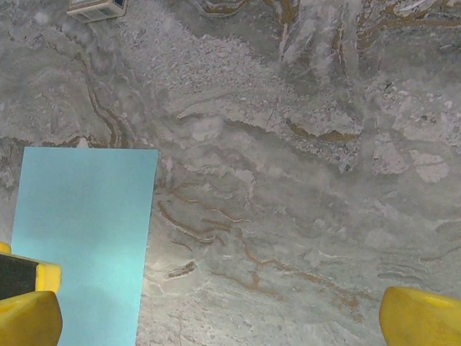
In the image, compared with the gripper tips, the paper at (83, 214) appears higher.
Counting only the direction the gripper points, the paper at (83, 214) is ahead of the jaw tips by 16.9 centimeters.
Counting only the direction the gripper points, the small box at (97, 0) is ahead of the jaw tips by 23.5 centimeters.
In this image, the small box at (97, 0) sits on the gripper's left.
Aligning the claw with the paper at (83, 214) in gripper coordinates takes 11.4 centimeters to the left and 7.1 centimeters down.
